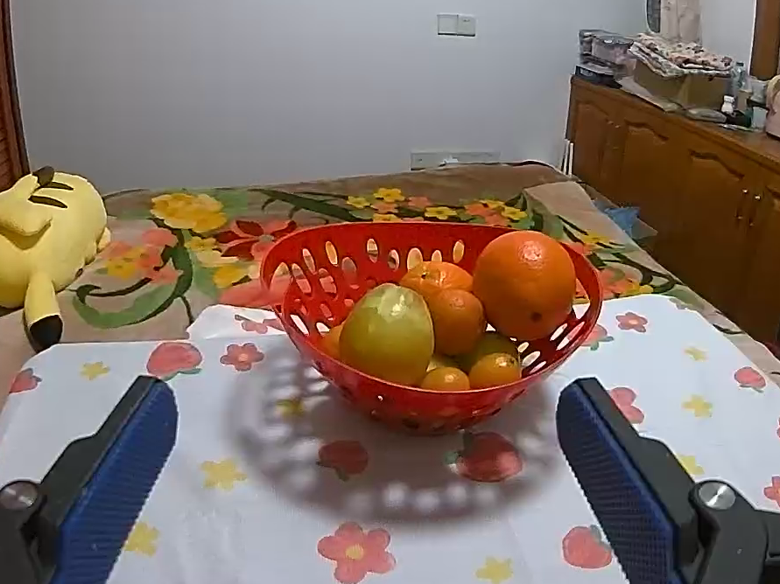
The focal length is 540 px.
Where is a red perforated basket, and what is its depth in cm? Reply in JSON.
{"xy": [302, 269], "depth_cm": 43.0}
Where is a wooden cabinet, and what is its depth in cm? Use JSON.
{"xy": [724, 197], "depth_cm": 144.1}
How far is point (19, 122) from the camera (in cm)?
107.9
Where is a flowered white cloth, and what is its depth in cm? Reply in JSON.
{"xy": [285, 580], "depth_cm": 25.3}
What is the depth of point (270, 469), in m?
0.329
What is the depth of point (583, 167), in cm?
227.6
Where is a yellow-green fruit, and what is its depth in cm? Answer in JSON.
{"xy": [388, 333], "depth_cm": 31.0}
